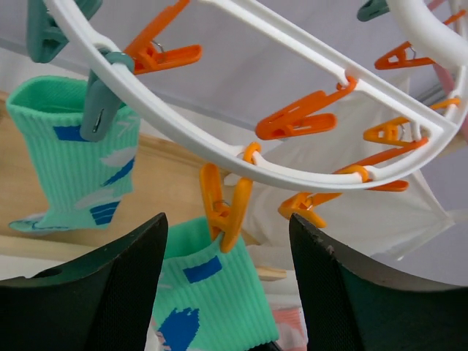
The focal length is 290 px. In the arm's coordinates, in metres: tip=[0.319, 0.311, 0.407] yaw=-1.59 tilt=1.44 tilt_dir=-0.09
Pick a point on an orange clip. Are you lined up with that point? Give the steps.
Orange clip: pixel (295, 121)
Where the gripper would land if lowered vertically: (176, 256)
Offset right in the image ≈ 0.035 m
Offset up in the image ≈ 0.063 m
Image right, in the arm's axes = (cos(yaw), sin(yaw)) = (cos(-1.59), sin(-1.59)) = (-0.019, -1.000)
Image up, in the arm's axes = (-sin(yaw), cos(yaw)) = (1.000, -0.019)
Move = offset right · image right + offset up · image up = 0.035 · (-0.019, -1.000) + 0.063 · (1.000, -0.019) = (0.062, -0.036) m
Target = tip + move = (0.319, 0.311) + (0.062, -0.036) = (0.381, 0.275) m
Distance to move = √(0.062² + (-0.036)²) = 0.072 m
Lined up (within 0.02 m)? 0.072 ≥ 0.02, so no
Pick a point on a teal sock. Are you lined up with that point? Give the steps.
Teal sock: pixel (85, 179)
Where the gripper would land if lowered vertically: (176, 256)
Offset right in the image ≈ -0.075 m
Offset up in the image ≈ 0.062 m
Image right, in the arm's axes = (cos(yaw), sin(yaw)) = (cos(-1.59), sin(-1.59)) = (-0.019, -1.000)
Image up, in the arm's axes = (-sin(yaw), cos(yaw)) = (1.000, -0.019)
Move = offset right · image right + offset up · image up = -0.075 · (-0.019, -1.000) + 0.062 · (1.000, -0.019) = (0.063, 0.074) m
Target = tip + move = (0.319, 0.311) + (0.063, 0.074) = (0.382, 0.385) m
Distance to move = √(0.063² + 0.074²) = 0.097 m
Lined up (within 0.02 m)? 0.097 ≥ 0.02, so no
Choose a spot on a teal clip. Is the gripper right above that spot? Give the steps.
Teal clip: pixel (103, 104)
Where the gripper would land if lowered vertically: (176, 256)
Offset right in the image ≈ -0.072 m
Offset up in the image ≈ 0.054 m
Image right, in the arm's axes = (cos(yaw), sin(yaw)) = (cos(-1.59), sin(-1.59)) = (-0.019, -1.000)
Image up, in the arm's axes = (-sin(yaw), cos(yaw)) = (1.000, -0.019)
Move = offset right · image right + offset up · image up = -0.072 · (-0.019, -1.000) + 0.054 · (1.000, -0.019) = (0.055, 0.071) m
Target = tip + move = (0.319, 0.311) + (0.055, 0.071) = (0.374, 0.382) m
Distance to move = √(0.055² + 0.071²) = 0.090 m
Lined up (within 0.02 m)? 0.090 ≥ 0.02, so no
